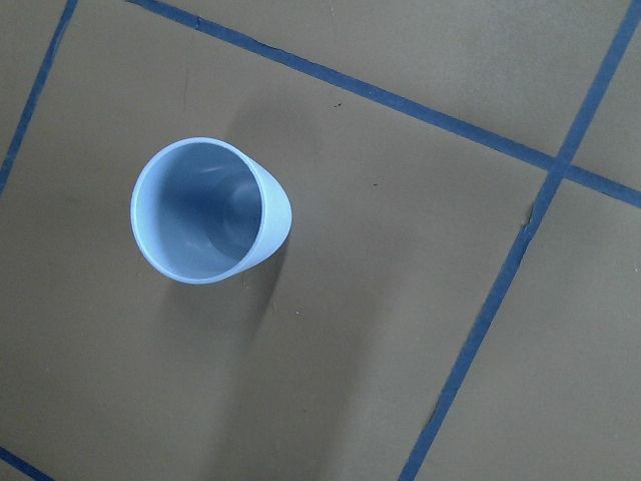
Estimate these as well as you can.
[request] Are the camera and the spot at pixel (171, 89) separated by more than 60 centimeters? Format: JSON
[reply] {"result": false}
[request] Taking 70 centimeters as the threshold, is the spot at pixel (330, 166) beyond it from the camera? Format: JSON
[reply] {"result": false}
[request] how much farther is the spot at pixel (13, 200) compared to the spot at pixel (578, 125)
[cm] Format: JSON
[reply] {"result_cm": 7.7}
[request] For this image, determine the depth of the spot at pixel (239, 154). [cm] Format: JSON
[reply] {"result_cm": 24.5}
